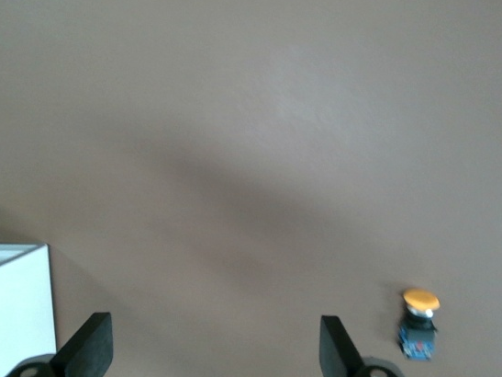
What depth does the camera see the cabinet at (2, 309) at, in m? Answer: 0.40 m
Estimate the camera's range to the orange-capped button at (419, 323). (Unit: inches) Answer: 17 in
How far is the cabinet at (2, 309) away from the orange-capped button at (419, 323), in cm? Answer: 50 cm
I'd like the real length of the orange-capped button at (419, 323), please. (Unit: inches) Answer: 3 in
